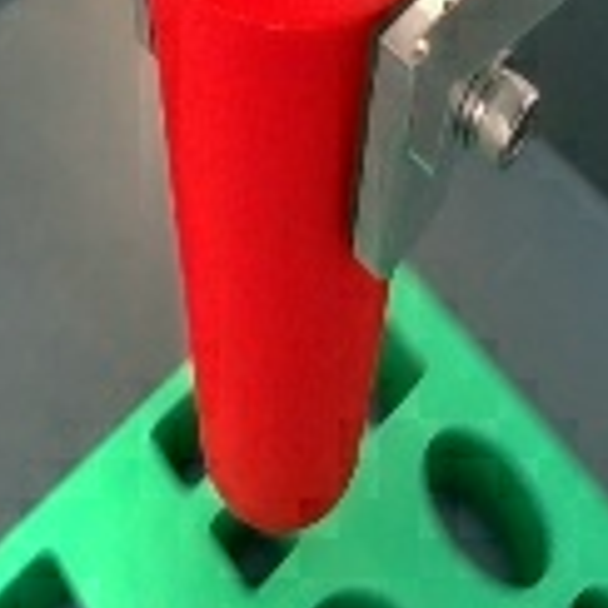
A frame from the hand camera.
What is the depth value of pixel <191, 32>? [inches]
Roughly 4.6 inches from the viewpoint.
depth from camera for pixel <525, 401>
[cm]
Approximately 38.4 centimetres.
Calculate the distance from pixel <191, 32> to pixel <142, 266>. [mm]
About 296 millimetres, straight-line.
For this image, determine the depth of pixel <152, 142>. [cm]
It's 43.7 centimetres away.
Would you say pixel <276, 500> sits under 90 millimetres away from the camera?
No.
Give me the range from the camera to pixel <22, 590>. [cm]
I'd say 29.8 centimetres.
